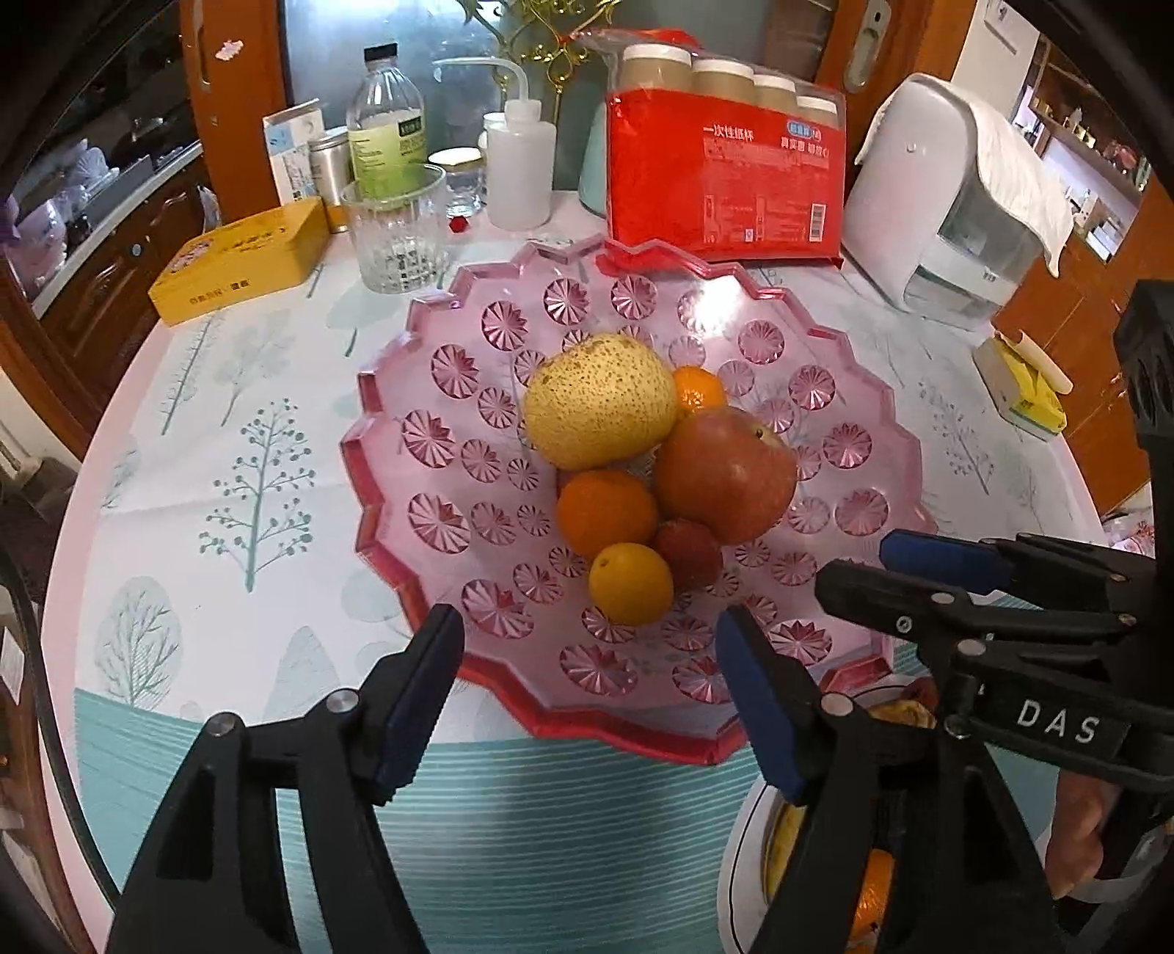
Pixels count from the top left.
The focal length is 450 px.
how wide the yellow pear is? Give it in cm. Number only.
7.2

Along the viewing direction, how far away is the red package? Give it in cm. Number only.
28.6

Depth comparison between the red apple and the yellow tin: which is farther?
yellow tin

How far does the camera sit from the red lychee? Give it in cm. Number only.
18.7

